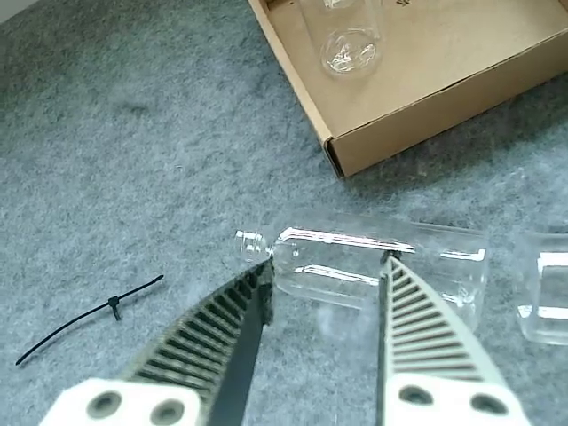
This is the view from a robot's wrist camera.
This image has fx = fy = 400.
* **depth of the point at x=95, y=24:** 0.335 meters
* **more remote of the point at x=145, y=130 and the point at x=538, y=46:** The point at x=145, y=130
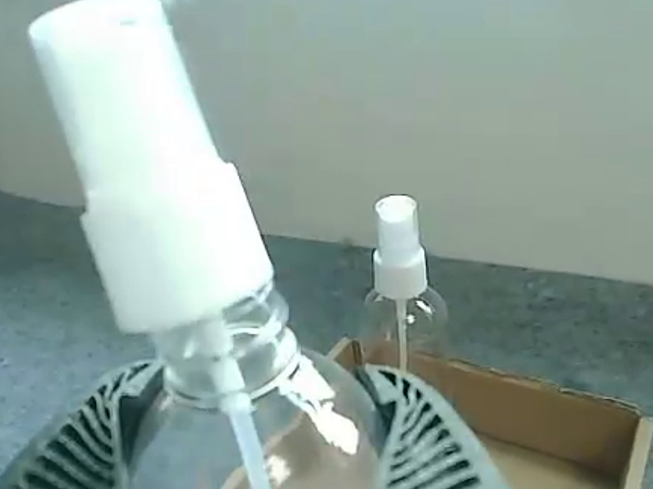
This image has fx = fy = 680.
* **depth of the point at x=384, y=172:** 0.518 meters
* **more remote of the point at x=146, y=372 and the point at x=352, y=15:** The point at x=352, y=15
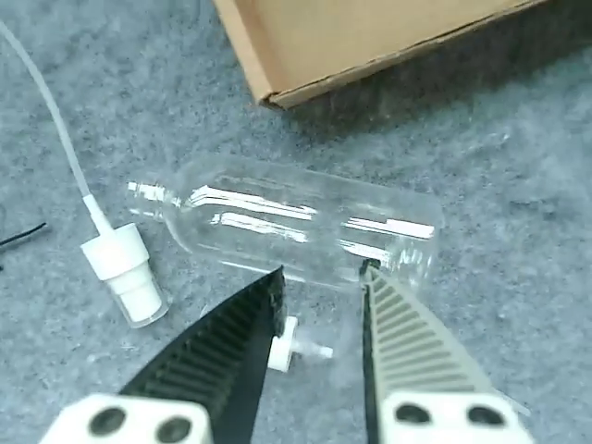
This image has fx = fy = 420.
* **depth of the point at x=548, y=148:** 0.160 meters
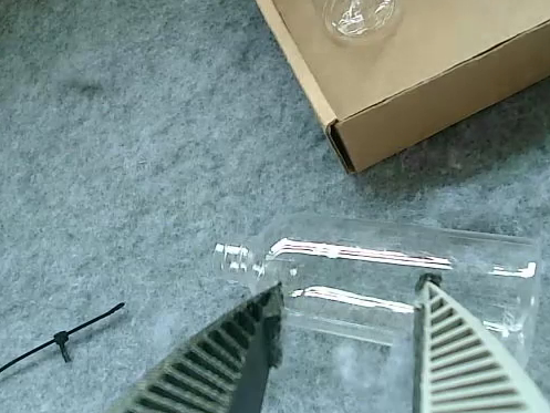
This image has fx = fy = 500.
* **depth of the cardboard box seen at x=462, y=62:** 0.163 meters
